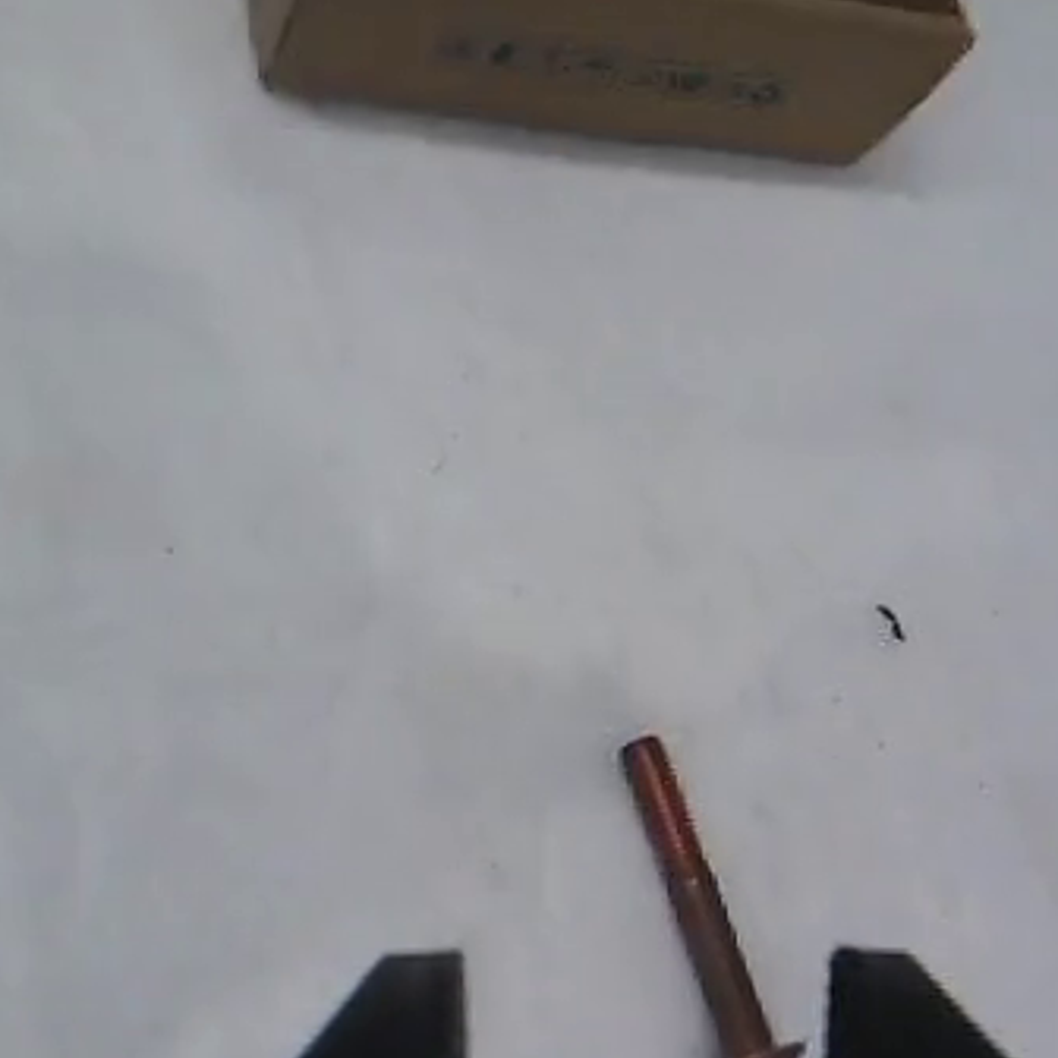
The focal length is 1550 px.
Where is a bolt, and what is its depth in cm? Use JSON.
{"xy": [706, 927], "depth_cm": 28.5}
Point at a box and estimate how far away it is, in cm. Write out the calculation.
Pixel: (599, 73)
Endpoints: (259, 66), (952, 66)
Apparent span = 952 - 259 = 693 px
Real span: about 14.5 cm
Depth = focal length * real span / apparent span = 1550 * 14.5 / 693 = 32.4 cm
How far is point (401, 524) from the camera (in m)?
0.287
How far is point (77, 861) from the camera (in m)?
0.244
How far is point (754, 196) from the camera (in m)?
0.350
